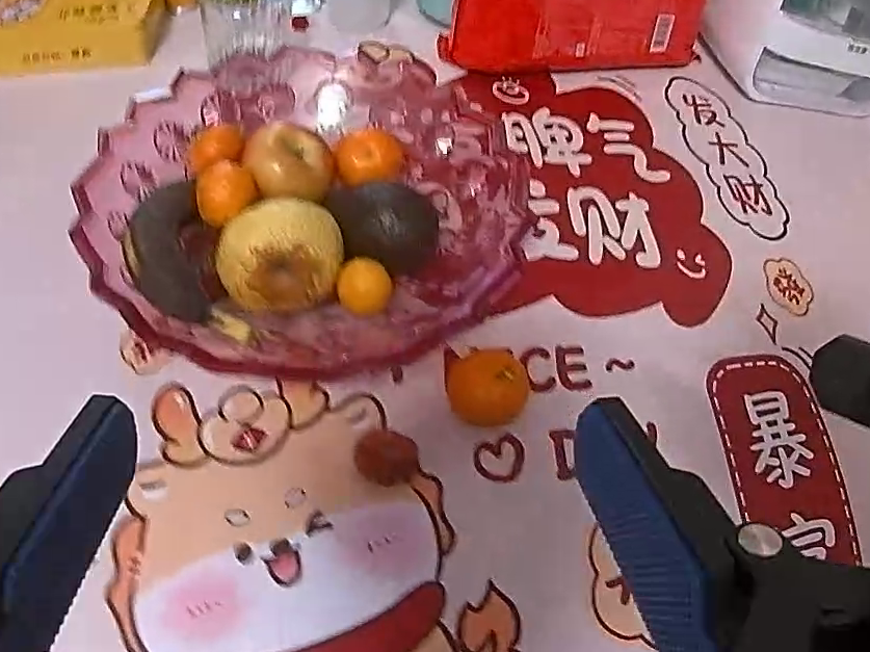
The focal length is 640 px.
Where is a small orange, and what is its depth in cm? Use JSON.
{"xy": [486, 387], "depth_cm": 32.7}
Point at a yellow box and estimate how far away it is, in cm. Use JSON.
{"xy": [94, 21], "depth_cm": 53.9}
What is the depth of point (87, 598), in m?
0.271
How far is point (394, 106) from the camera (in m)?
0.458
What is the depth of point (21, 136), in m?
0.501
